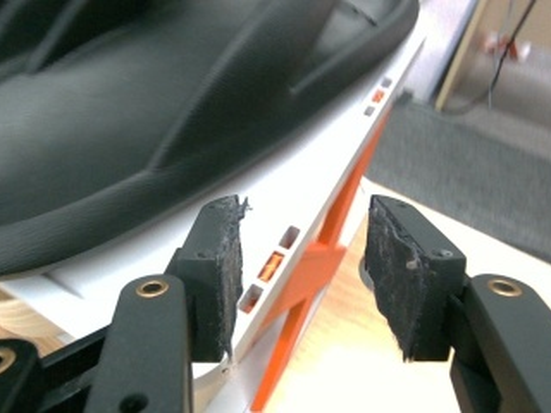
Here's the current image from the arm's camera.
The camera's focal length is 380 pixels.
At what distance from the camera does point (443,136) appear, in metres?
Roughly 1.403 metres from the viewpoint.
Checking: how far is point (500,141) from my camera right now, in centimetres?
About 138.7 centimetres from the camera.
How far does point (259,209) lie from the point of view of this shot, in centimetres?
15.0 centimetres or so.
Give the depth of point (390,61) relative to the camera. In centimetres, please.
Estimated at 20.5 centimetres.
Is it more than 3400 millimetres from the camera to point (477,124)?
no
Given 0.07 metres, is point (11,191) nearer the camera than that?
no
